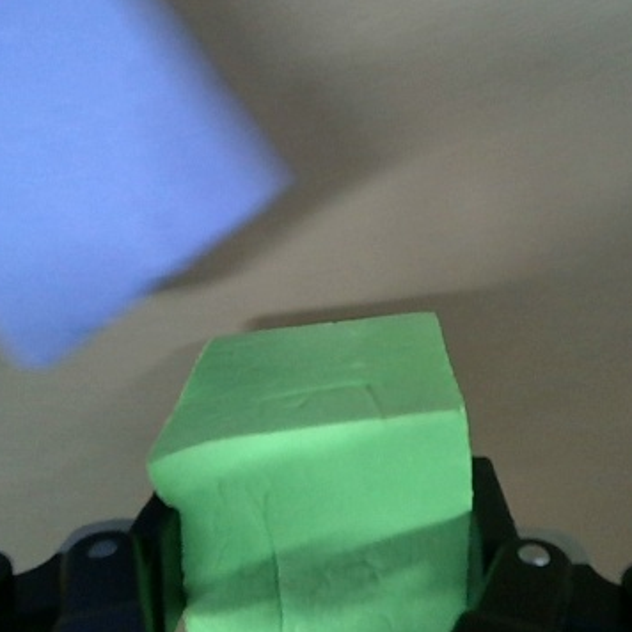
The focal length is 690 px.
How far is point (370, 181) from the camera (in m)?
0.192
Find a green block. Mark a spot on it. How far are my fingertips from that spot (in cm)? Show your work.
Where the fingertips would meet: at (335, 509), depth ≈ 16.4 cm
Green block: at (311, 455), depth ≈ 12.2 cm
Ahead = object depth − fingertip depth = 12.2 − 16.4 = -4.2 cm
Right of the fingertips ≈ -0.2 cm
Down from the fingertips ≈ -2.6 cm
Distance = √(ahead² + right² + down²) = √((-4.2)² + (-0.2)² + (-2.6)²) = 4.9 cm
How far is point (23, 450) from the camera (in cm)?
19.8
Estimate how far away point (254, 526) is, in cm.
12.4
